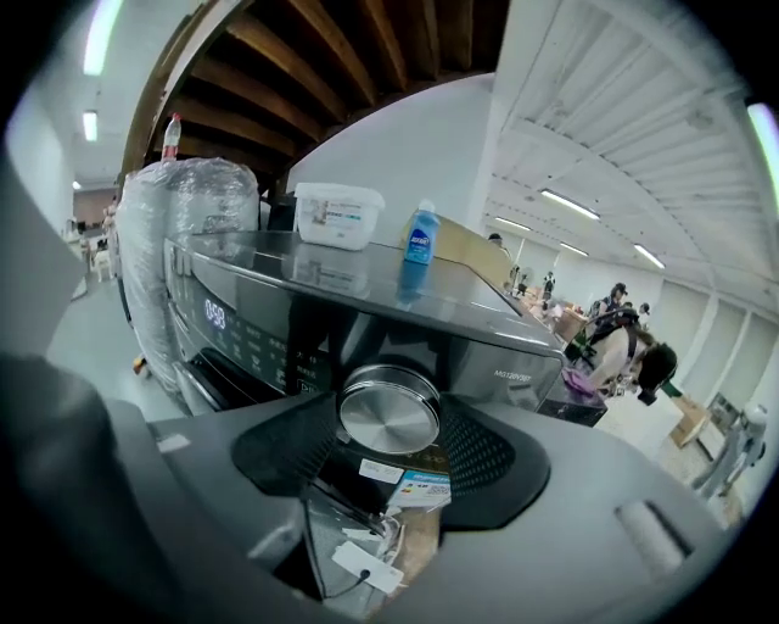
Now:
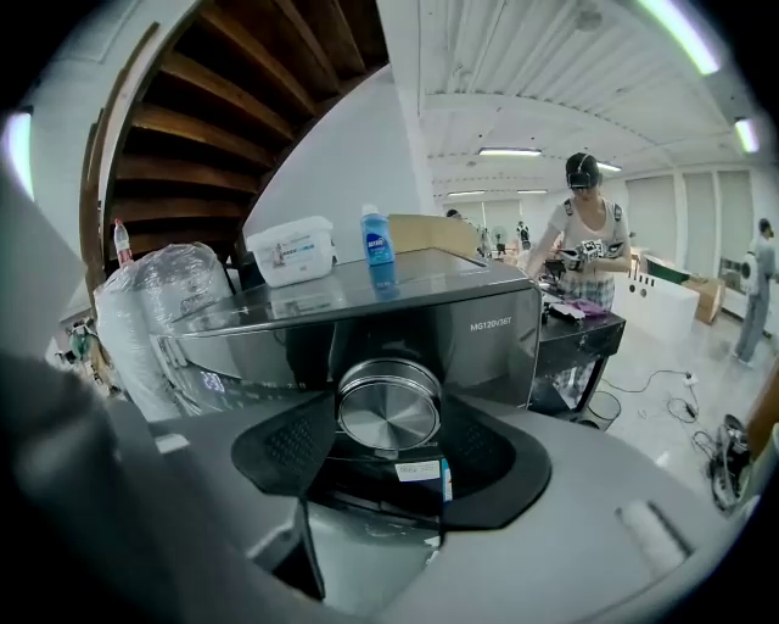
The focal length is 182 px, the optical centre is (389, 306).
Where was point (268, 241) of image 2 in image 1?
[317, 195]
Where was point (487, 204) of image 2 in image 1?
[527, 242]
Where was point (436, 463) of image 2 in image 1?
[400, 471]
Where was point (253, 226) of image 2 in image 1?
[302, 171]
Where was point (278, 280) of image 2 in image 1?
[310, 236]
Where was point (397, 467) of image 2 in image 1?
[363, 461]
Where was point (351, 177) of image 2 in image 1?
[413, 163]
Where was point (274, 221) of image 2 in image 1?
[327, 176]
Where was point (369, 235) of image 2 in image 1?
[416, 231]
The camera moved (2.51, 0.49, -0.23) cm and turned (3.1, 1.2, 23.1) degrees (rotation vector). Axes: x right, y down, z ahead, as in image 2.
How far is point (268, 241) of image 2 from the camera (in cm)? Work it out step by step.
In image 1: (317, 195)
Lens distortion: too large to triangulate
Depth ≈ 29.0 cm
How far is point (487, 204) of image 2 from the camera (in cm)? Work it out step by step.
In image 1: (527, 242)
Lens distortion: too large to triangulate
Depth ≈ 448.1 cm
